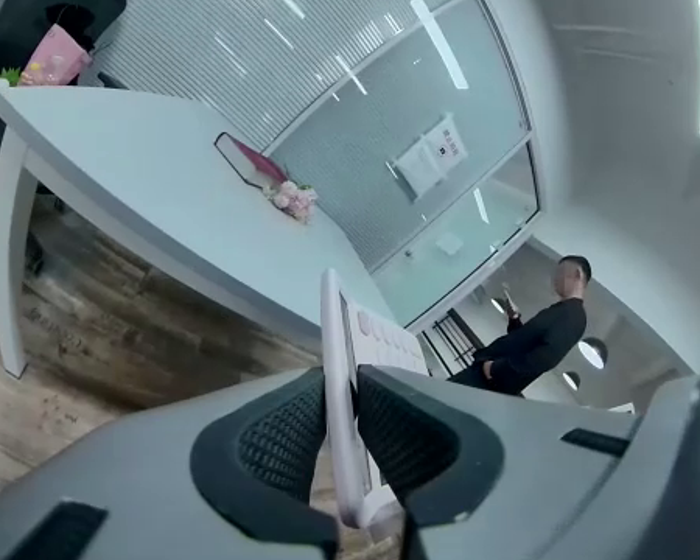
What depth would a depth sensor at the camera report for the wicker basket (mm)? No wicker basket in view, so I can't say.
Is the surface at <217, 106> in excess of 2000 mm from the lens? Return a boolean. False
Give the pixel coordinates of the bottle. I don't see a bottle.
